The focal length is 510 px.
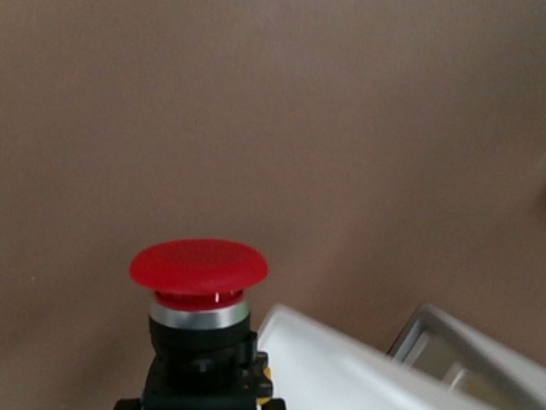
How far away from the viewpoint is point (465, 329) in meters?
0.36

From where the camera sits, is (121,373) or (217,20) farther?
(121,373)

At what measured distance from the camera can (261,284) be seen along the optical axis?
1.272 ft

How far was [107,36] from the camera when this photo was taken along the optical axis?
1.148 feet

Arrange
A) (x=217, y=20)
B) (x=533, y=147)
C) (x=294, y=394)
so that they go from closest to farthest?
1. (x=294, y=394)
2. (x=217, y=20)
3. (x=533, y=147)

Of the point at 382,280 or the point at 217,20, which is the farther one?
the point at 382,280

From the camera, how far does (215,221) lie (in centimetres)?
37.7

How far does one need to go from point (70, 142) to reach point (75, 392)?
0.20 meters

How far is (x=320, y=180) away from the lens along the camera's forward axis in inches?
14.86

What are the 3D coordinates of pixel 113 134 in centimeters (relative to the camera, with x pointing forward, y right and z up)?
(36.1, -11.4, 5.0)

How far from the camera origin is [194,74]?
1.177 ft

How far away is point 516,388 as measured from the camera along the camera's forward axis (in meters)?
0.26

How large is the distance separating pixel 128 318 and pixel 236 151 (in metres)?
0.15

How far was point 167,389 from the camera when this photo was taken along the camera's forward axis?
140 mm

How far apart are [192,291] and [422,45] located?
0.30 metres

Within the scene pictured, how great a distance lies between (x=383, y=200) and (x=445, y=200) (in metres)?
0.05

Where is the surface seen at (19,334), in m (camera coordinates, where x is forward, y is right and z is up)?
(0.380, -0.200, -0.102)

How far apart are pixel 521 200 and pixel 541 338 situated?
11.4cm

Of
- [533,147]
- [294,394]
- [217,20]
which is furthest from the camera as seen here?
[533,147]

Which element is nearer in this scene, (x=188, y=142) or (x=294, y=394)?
(x=294, y=394)

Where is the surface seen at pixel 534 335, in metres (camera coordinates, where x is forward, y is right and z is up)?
(0.409, 0.205, -0.104)

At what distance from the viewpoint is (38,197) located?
364mm

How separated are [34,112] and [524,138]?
0.35 m
